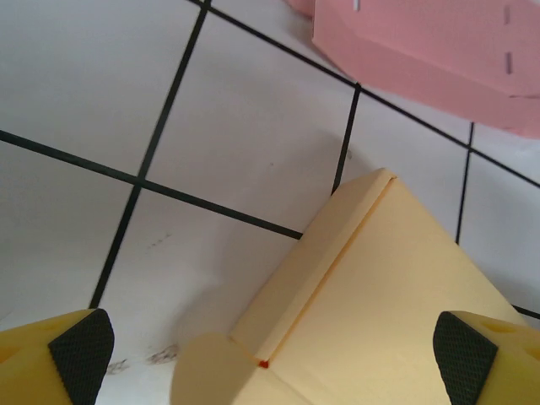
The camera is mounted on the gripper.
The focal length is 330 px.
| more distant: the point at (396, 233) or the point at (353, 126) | the point at (353, 126) |
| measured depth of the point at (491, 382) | 2.8 inches |
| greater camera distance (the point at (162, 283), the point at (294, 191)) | the point at (294, 191) |
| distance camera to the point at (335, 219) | 6.3 inches |
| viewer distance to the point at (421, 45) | 9.0 inches |
